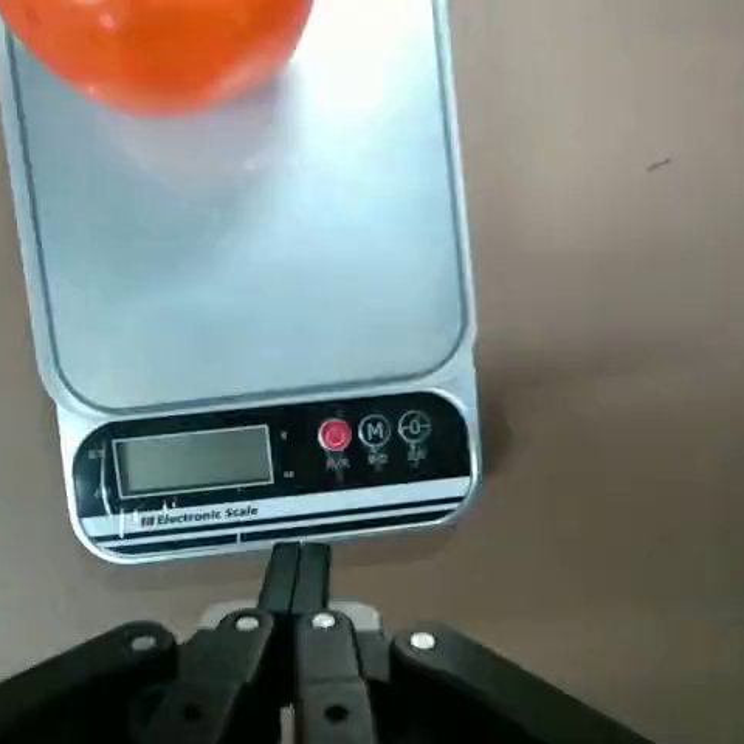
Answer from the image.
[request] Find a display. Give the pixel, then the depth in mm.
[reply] x=192, y=462, 213 millimeters
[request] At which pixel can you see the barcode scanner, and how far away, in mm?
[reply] No barcode scanner in view, so I can't say.
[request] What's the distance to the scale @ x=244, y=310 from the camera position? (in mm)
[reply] 197 millimeters
